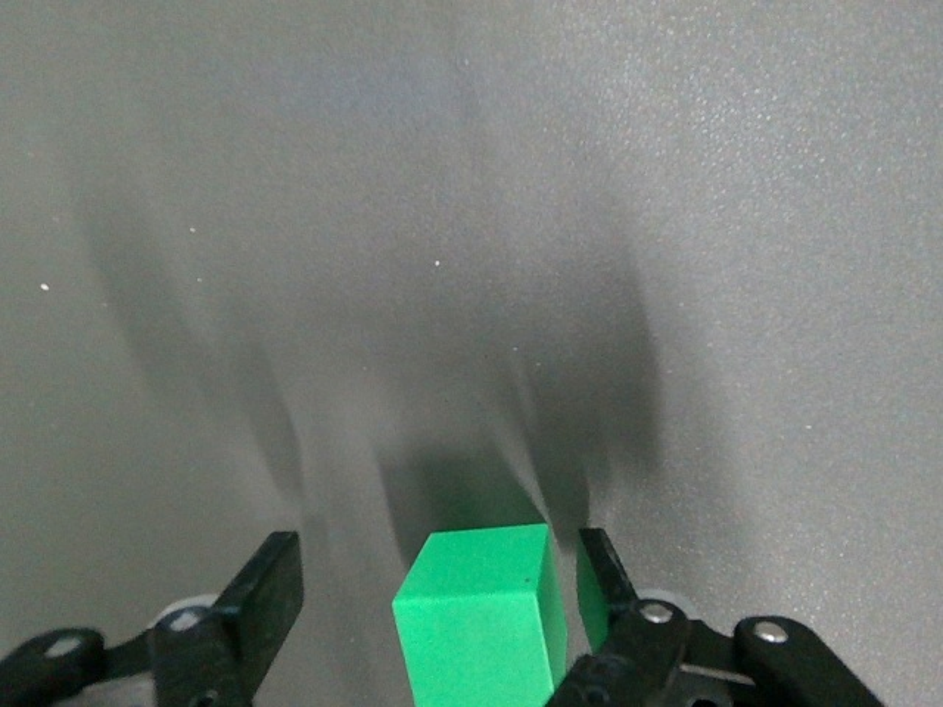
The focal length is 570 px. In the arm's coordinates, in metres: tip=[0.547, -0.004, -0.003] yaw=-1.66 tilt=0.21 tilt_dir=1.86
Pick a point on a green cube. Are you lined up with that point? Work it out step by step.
Green cube: at (479, 620)
Where the gripper would land: (440, 575)
Error right in the picture ~ 0.019 m
Error up in the picture ~ 0.014 m (as if seen from straight overhead; perspective puts the point's pixel below the landing spot)
Picture right, in the arm's axes = (cos(yaw), sin(yaw)) = (cos(-1.66), sin(-1.66)) = (-0.089, -0.996)
Picture up, in the arm's axes = (-sin(yaw), cos(yaw)) = (0.996, -0.089)
Move = error right * picture right + error up * picture up = 0.019 * (-0.089, -0.996) + 0.014 * (0.996, -0.089) = (0.012, -0.020) m
Target = tip + move = (0.547, -0.004) + (0.012, -0.020) = (0.559, -0.024) m
Distance to move = sqrt(0.012**2 + (-0.020)**2) = 0.023 m
Lined up (within 0.02 m)? 0.023 >= 0.02, so no
